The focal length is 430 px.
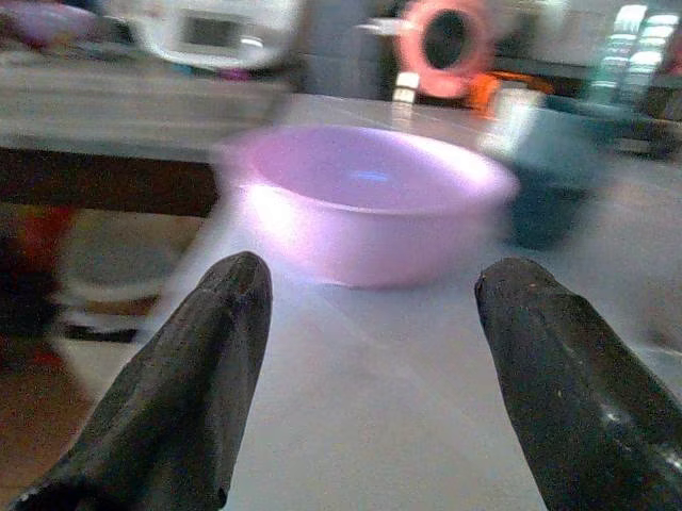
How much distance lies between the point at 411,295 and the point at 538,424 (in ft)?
0.54

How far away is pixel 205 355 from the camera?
64 mm

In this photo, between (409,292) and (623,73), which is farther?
(623,73)

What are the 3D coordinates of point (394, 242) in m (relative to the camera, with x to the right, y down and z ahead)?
(0.023, -0.004, 0.191)

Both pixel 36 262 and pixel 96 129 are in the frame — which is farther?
pixel 36 262

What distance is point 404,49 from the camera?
671 mm

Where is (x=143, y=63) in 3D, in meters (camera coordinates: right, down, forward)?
(-0.361, -0.342, 0.784)

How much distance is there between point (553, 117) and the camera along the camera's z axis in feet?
0.84

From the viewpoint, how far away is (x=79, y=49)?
2.708 ft

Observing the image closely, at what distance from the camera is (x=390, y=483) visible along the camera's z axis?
14.7 cm

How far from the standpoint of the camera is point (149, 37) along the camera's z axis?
734 millimetres

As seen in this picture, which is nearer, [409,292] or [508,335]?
[508,335]

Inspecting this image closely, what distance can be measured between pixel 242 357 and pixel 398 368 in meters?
0.13

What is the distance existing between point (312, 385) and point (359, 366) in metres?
0.02

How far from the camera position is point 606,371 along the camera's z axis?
6.1cm

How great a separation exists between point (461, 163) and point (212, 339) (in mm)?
243

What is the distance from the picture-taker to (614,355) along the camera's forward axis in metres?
0.06

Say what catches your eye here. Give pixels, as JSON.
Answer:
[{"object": "pink bowl", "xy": [368, 203]}]
